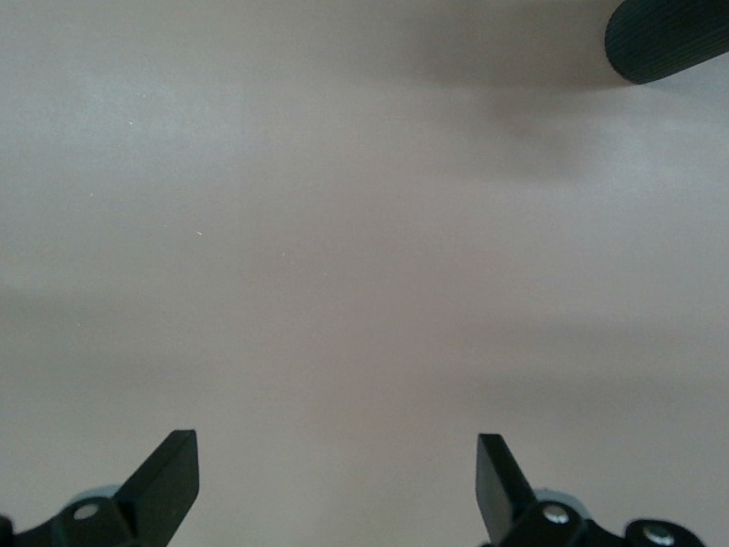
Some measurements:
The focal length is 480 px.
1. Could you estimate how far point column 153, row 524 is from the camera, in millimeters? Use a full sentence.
From the viewpoint of this photo, point column 153, row 524 is 123 mm away.
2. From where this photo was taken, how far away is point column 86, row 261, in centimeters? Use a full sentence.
The distance between the lens and point column 86, row 261 is 56.9 cm.
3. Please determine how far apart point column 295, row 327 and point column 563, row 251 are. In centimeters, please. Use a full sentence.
The distance of point column 295, row 327 from point column 563, row 251 is about 33.5 cm.
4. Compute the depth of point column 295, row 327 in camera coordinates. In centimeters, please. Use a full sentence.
In this image, the depth of point column 295, row 327 is roughly 58.0 cm.
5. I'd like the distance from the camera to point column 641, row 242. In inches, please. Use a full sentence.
The camera sees point column 641, row 242 at a depth of 22.0 in.
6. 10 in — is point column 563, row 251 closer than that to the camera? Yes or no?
no
